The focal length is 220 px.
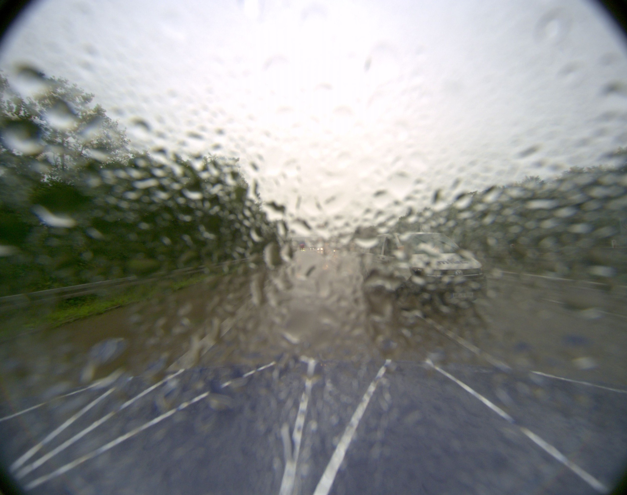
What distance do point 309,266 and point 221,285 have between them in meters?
8.45

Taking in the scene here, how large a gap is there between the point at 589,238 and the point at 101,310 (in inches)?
1877

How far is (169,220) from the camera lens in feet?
54.1

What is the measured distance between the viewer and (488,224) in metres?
44.6

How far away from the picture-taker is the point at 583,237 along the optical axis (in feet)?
96.3

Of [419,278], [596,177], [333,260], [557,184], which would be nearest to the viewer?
[419,278]

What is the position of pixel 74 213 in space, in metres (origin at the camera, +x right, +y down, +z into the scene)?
(-9.31, -1.41, 8.53)

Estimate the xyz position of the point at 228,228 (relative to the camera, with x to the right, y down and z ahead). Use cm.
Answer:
(-1001, -248, 2569)

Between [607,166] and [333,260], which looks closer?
[333,260]

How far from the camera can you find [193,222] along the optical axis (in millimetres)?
17605

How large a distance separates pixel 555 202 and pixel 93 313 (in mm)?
51631

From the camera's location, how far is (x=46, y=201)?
7.63 meters

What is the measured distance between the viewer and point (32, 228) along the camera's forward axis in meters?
7.07

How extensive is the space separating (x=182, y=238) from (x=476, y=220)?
60.8m

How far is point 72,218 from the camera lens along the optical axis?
8.58 metres

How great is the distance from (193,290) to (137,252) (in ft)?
16.8

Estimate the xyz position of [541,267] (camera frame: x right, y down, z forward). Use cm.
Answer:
(1119, 84, 1086)

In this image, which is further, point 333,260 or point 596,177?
point 596,177

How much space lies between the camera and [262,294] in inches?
315

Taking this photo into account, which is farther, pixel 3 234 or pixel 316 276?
pixel 316 276

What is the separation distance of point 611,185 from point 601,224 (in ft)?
16.7

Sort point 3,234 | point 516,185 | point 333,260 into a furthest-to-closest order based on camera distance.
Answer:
point 516,185
point 333,260
point 3,234

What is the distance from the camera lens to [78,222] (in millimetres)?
8741
